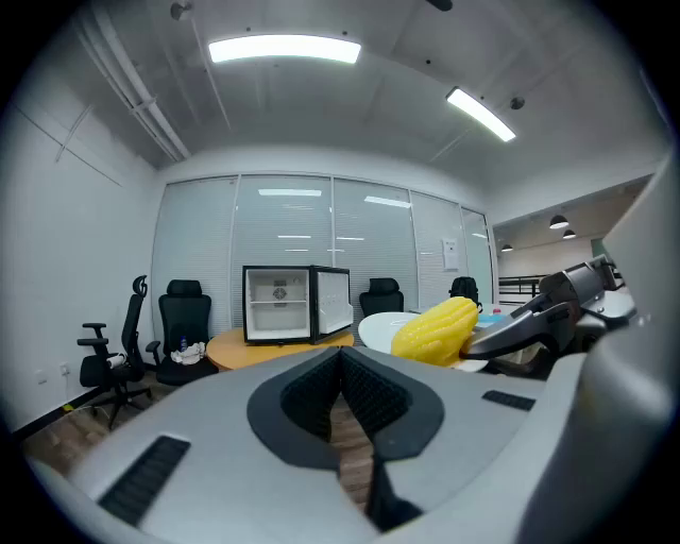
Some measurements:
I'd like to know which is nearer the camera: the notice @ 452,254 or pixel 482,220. notice @ 452,254
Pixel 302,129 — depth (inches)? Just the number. 65.1
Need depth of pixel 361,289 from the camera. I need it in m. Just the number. 1.646
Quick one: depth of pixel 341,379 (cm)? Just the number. 9.9
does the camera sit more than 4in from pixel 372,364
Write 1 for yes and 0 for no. 0
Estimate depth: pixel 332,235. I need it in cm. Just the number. 162.3
